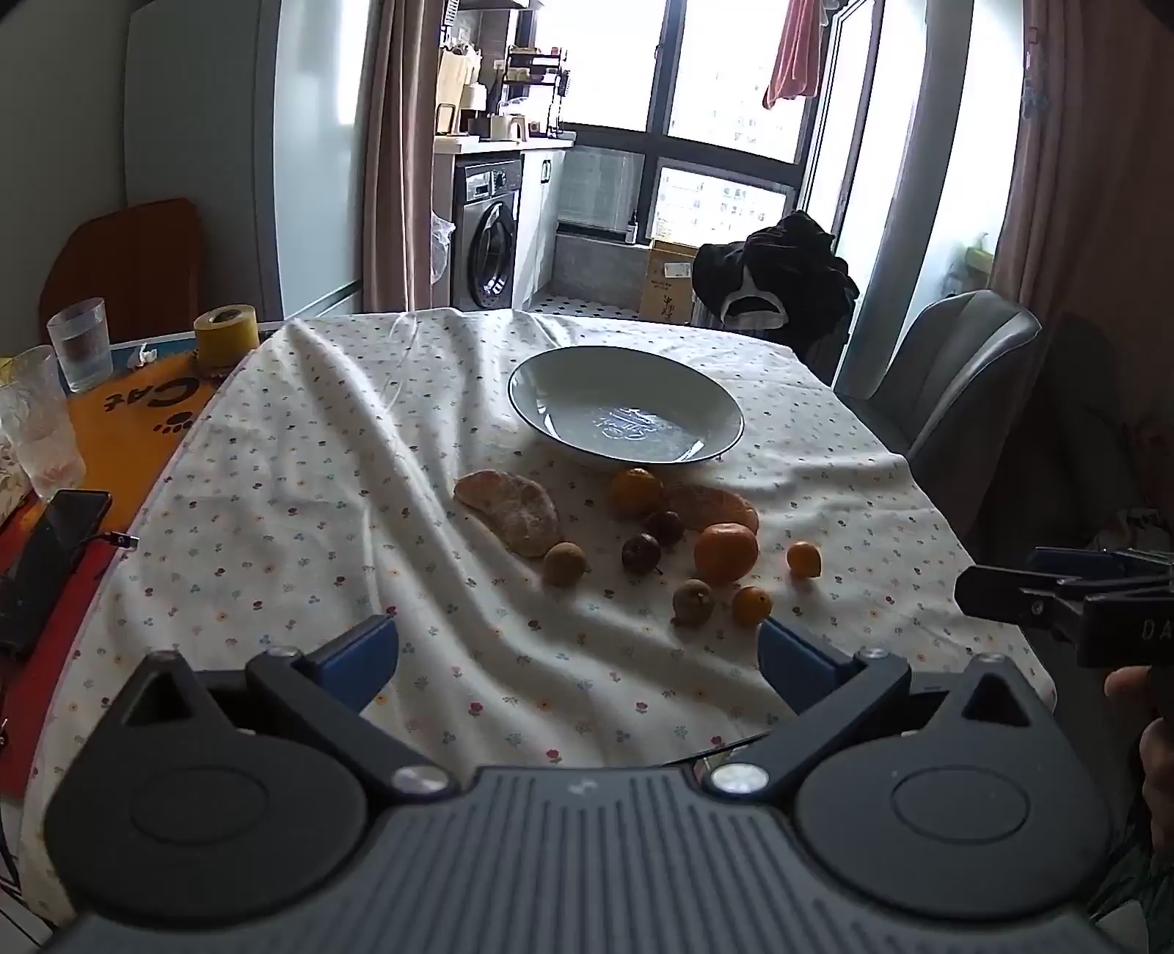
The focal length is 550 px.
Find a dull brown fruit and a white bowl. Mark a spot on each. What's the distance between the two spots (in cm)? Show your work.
Dull brown fruit: at (515, 505), depth: about 37.8 cm
White bowl: at (625, 405), depth: about 52.6 cm
Offset in the image plane: about 12.9 cm
Depth offset = 52.6 - 37.8 = 14.8 cm
Total distance = sqrt(offset in the image plane^2 + depth offset^2) = sqrt(12.9^2 + 14.8^2) = 19.6 cm
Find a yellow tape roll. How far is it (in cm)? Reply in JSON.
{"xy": [226, 332], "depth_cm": 51.2}
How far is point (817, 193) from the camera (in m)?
2.230
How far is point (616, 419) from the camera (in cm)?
50.4
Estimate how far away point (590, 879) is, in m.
0.044
